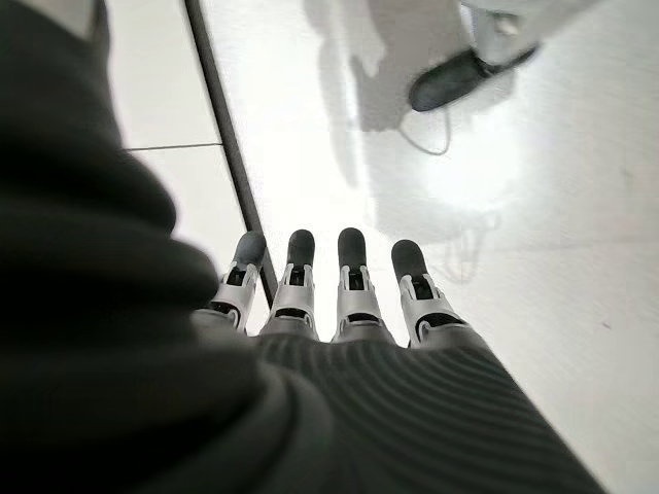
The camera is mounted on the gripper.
distance from camera to point x=645, y=199? Answer: 51.9 cm
From where the camera is, is point x=450, y=66 the more distant one compared to point x=295, y=160? Answer yes or no. Answer: no
the depth at point x=528, y=226? Answer: 57.5 cm
